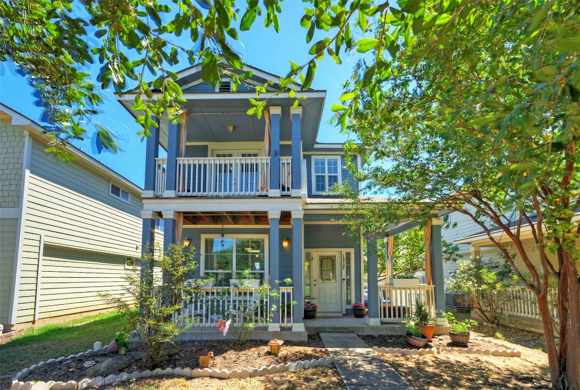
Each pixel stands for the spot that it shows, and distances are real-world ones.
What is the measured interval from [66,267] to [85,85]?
978 cm

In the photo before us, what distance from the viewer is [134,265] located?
666cm

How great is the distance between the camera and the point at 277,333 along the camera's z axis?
813 centimetres

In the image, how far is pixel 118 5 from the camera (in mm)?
2699

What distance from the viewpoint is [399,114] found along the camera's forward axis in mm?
7164

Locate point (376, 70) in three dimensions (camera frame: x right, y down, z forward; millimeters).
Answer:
(721, -1032, 2957)

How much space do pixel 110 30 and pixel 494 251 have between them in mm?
15046

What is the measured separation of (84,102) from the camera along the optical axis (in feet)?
11.9

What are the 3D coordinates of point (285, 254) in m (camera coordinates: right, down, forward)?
(-0.14, 1.87, 11.18)

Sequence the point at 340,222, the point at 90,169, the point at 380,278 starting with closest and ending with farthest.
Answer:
the point at 340,222
the point at 90,169
the point at 380,278

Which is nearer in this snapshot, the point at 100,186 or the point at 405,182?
the point at 405,182

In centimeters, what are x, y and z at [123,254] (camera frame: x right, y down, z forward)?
(-693, 246, 1483)

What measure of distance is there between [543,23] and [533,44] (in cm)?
67

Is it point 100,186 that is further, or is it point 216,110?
point 100,186

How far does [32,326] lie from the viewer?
955 centimetres

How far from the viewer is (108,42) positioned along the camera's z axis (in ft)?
10.1

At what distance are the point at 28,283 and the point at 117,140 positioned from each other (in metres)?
8.65

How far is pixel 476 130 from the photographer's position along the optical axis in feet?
17.9

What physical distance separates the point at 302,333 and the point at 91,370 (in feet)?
14.0

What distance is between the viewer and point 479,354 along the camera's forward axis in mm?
7426

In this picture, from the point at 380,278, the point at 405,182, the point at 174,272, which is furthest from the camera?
the point at 380,278

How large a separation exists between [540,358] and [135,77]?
345 inches

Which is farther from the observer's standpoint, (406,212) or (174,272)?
(406,212)
